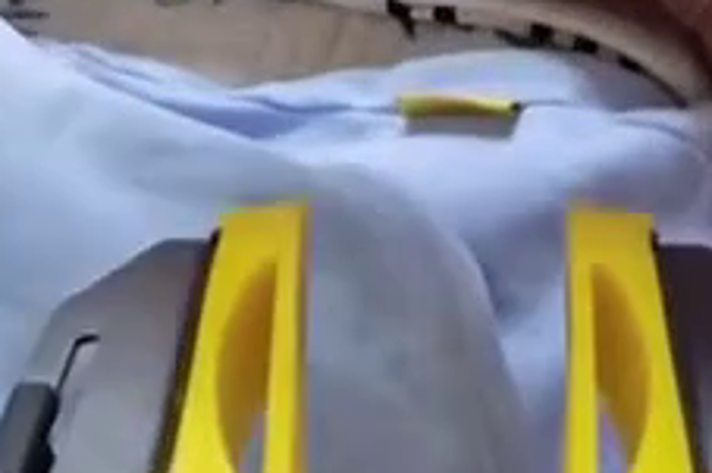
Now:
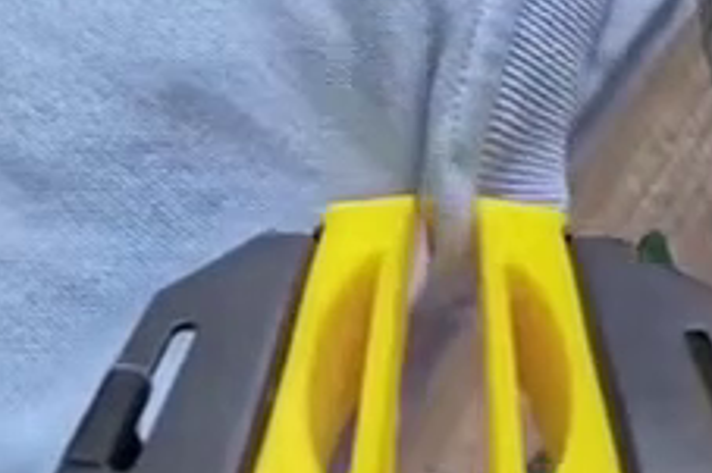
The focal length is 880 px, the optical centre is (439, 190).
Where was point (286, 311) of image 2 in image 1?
moved
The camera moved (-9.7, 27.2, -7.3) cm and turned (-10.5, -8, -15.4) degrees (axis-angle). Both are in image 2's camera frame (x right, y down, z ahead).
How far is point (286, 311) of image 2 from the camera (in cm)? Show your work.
In image 1: it moved, so can't triangulate
Depth ~ 10.0 cm
